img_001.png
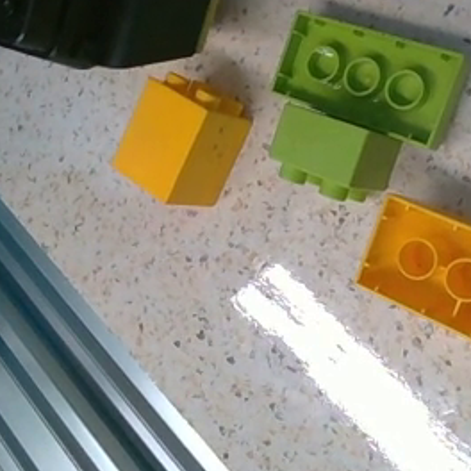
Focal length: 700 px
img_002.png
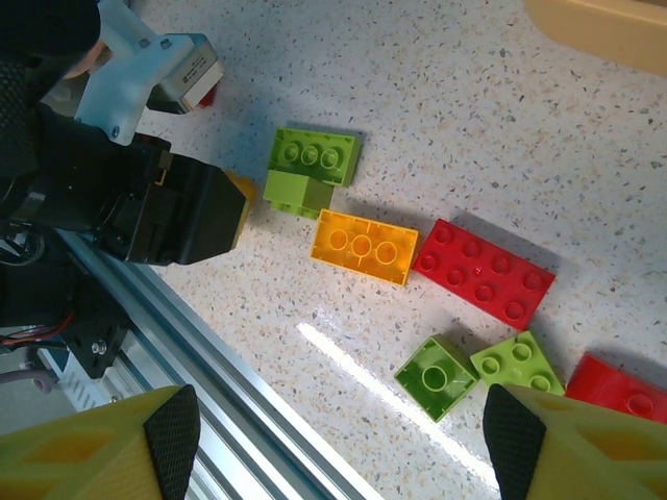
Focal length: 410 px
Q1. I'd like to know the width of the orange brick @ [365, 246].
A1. Looks like 3.1 centimetres.

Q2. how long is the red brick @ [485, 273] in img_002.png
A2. That's around 6.3 centimetres.

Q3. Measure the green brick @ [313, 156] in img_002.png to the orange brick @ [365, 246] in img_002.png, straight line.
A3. 7.8 centimetres or so.

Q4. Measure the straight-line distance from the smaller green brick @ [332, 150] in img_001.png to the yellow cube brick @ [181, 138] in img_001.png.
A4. That's roughly 6.0 centimetres.

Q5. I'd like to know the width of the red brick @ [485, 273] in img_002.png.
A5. I'd say 3.1 centimetres.

